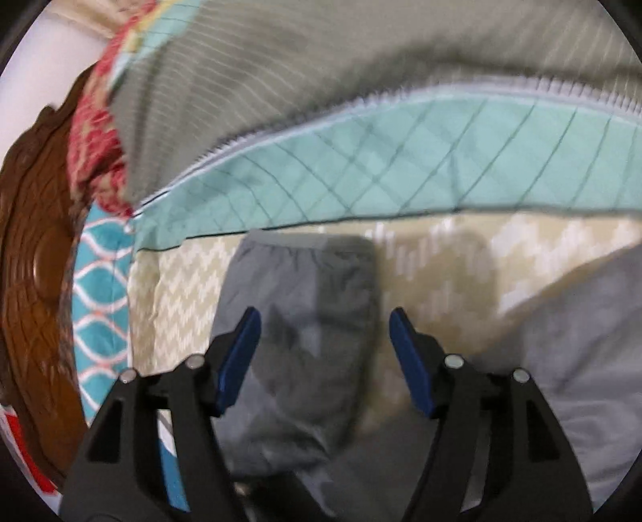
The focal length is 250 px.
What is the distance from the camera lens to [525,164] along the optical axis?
0.310ft

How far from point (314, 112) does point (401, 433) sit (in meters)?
0.204

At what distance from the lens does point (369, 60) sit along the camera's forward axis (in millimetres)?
115

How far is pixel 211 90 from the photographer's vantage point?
0.168 metres

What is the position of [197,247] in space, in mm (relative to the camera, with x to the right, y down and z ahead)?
(-132, -11, 235)

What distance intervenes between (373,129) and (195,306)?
23.0cm

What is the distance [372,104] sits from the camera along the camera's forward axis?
0.431ft

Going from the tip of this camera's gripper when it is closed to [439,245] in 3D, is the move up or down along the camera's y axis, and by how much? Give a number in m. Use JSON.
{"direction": "up", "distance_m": 0.043}

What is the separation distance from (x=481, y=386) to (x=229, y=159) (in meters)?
0.218

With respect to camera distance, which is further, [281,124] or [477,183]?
[281,124]

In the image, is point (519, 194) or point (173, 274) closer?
point (519, 194)

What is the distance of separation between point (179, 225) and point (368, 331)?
0.733ft

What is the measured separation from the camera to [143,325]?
0.761 ft

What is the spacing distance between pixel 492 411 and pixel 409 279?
0.082m

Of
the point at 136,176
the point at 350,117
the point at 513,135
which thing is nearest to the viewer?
the point at 513,135

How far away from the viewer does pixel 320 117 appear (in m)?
0.146

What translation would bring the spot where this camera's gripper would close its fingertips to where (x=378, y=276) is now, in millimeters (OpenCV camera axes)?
(30, -26, 10)

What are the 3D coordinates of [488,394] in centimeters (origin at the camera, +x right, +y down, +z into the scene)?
(5.6, 4.6, 6.1)

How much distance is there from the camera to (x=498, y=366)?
9.2cm

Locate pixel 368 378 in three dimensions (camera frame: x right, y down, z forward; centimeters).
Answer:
(2.5, 6.9, 12.9)

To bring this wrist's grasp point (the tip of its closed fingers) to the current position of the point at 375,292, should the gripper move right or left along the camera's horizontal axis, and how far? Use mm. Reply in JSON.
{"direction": "right", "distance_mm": 28}

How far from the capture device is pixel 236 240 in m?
0.207

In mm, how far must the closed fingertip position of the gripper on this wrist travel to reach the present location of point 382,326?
32

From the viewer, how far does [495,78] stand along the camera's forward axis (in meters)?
0.091

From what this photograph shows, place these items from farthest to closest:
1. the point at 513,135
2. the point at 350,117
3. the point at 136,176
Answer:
the point at 136,176 → the point at 350,117 → the point at 513,135

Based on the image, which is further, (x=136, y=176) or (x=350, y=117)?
(x=136, y=176)

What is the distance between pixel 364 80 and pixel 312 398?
0.188m
